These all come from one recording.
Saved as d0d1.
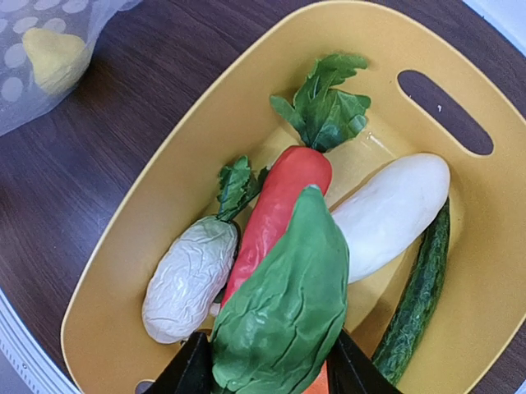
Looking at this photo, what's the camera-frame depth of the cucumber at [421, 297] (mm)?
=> ~173 millimeters
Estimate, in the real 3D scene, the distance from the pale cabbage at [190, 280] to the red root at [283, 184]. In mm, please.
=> ~95 millimeters
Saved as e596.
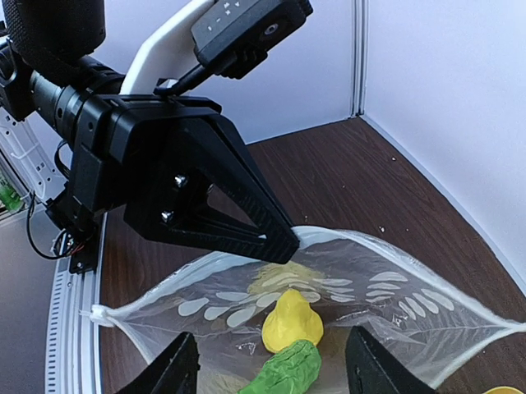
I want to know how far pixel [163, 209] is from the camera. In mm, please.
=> ~127 millimeters
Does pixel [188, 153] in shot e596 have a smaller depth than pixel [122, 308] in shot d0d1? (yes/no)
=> yes
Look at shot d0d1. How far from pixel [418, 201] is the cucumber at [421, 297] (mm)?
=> ~70 millimeters
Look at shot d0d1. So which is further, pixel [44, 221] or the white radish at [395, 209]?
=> pixel [44, 221]
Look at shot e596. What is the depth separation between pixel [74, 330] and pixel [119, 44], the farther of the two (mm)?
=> ~111 millimeters
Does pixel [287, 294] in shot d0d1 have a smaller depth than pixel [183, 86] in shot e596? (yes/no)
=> yes
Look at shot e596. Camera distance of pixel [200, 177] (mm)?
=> ~131 millimeters
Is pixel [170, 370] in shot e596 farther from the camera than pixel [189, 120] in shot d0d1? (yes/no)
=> no
